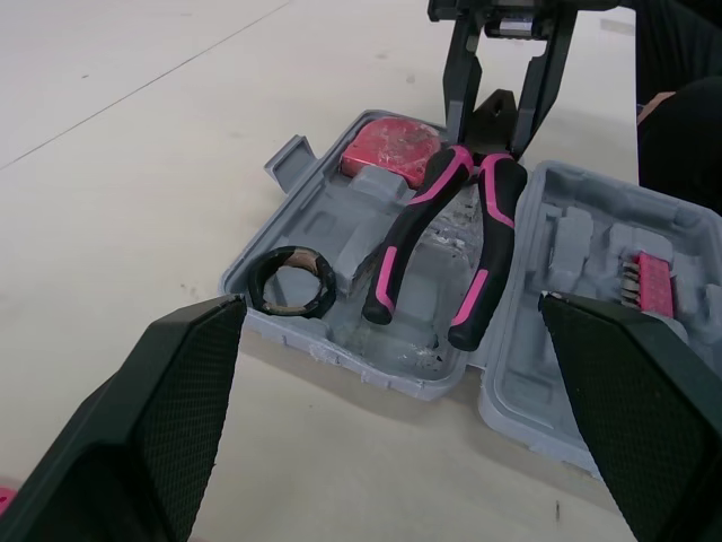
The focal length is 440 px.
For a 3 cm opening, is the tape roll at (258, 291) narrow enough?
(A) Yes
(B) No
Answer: (B) No
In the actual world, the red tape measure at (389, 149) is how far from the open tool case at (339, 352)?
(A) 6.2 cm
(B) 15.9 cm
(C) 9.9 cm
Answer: (B) 15.9 cm
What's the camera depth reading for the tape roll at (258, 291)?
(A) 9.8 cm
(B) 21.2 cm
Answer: (B) 21.2 cm
